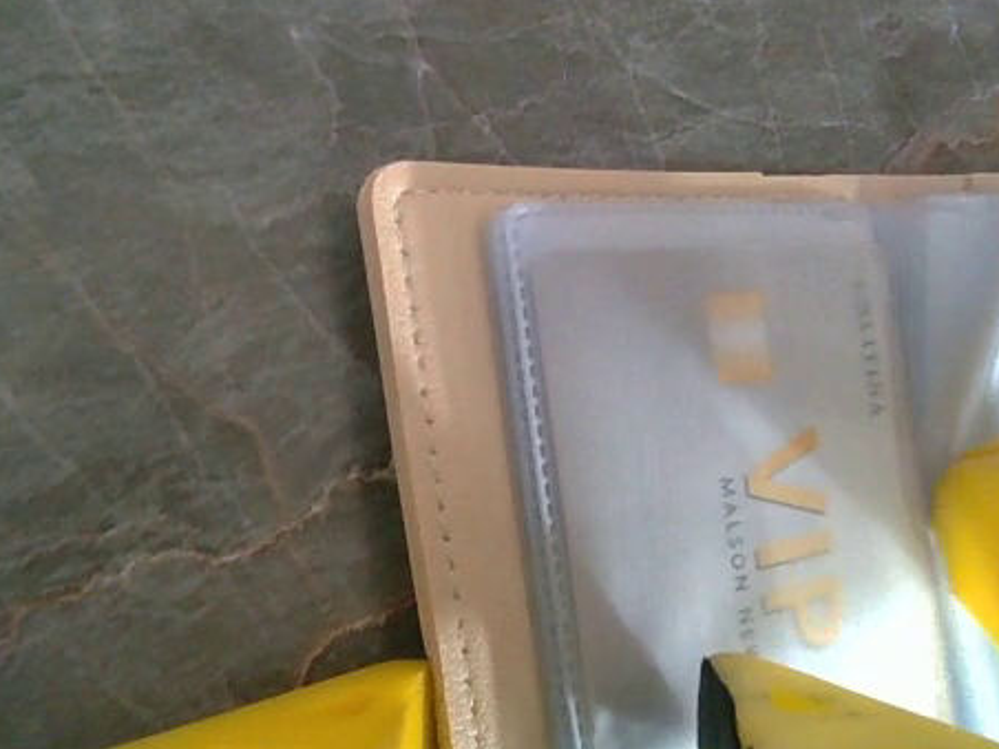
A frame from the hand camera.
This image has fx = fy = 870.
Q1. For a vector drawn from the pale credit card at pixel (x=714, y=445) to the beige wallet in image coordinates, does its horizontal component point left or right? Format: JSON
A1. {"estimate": "left"}

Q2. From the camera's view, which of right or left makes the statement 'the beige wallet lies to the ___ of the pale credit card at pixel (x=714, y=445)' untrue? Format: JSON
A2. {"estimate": "right"}

